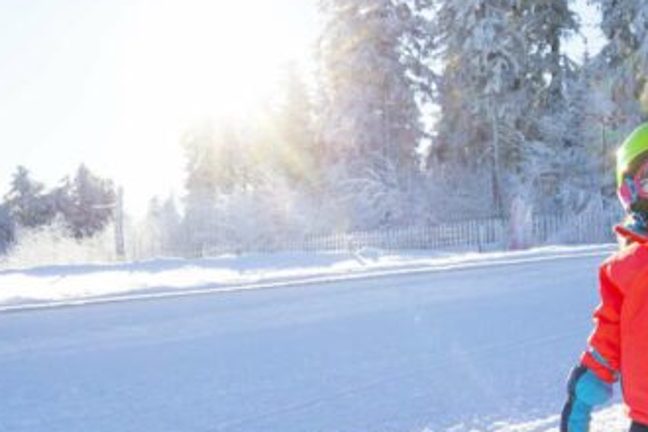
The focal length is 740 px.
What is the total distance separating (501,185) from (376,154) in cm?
484

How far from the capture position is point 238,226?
25.3 meters

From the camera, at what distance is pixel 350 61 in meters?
28.1

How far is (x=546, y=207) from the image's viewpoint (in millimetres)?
23278

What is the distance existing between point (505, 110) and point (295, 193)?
25.2 ft

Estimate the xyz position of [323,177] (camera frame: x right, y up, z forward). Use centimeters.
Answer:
(-8, 145, 2970)

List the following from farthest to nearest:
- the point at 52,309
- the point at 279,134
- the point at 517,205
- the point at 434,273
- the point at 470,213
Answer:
the point at 279,134
the point at 470,213
the point at 517,205
the point at 434,273
the point at 52,309

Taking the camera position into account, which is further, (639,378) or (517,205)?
(517,205)

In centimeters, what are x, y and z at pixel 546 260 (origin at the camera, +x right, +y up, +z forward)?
(274, -57, 915)

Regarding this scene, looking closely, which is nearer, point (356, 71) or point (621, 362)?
point (621, 362)

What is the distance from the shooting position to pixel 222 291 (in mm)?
7290

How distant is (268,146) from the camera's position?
35.5 m

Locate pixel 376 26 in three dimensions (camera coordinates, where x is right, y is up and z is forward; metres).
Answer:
(1.86, 6.83, 27.80)

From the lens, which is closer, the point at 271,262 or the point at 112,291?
the point at 112,291

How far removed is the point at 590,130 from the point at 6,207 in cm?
3731

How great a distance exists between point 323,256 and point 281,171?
670 inches

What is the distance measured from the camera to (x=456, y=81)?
27.3m

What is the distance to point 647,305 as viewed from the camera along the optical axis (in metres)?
2.01

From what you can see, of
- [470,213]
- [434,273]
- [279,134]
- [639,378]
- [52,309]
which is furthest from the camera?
[279,134]

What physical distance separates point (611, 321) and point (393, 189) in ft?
77.1

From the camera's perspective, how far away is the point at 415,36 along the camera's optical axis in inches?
1156

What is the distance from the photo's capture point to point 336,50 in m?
28.5

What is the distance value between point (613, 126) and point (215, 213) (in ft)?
43.5
